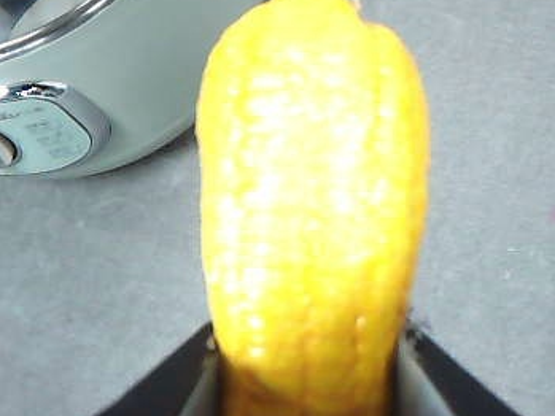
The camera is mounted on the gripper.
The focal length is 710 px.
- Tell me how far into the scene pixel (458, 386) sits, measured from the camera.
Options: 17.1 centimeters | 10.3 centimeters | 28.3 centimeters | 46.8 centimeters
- 10.3 centimeters
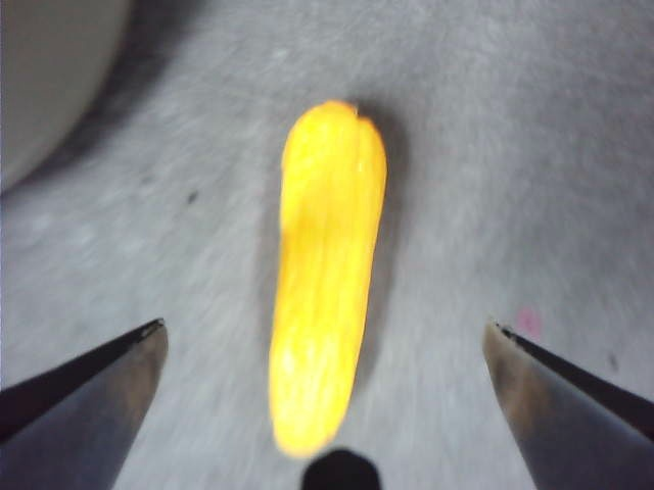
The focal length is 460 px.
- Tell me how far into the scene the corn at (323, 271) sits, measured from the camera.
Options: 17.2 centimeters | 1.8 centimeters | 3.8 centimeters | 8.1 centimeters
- 17.2 centimeters
